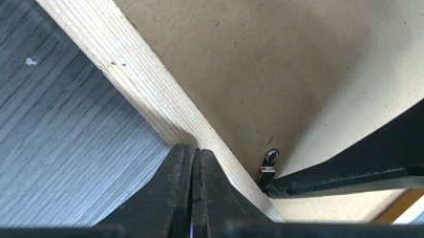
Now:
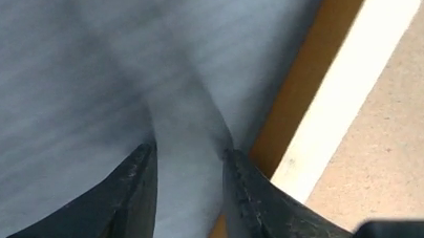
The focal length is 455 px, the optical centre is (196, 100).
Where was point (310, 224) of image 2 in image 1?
on the gripper
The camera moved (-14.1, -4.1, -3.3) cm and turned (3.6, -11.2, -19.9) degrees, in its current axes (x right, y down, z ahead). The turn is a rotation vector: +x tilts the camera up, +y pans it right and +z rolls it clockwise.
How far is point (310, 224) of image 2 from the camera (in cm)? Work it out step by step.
Same point in image 1: it moves with the camera, so can't triangulate
Depth ≈ 8.1 cm
